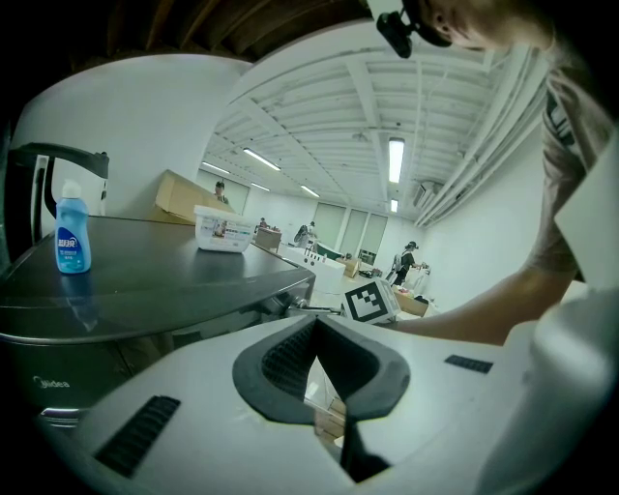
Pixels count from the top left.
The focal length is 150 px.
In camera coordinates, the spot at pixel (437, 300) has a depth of 80.7 inches.
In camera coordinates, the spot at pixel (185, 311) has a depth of 4.8 inches.
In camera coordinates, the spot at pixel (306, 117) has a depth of 72.4 inches.
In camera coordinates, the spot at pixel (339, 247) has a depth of 194.8 inches.
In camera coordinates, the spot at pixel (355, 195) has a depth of 184.5 inches.
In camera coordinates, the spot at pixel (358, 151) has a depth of 94.3 inches.
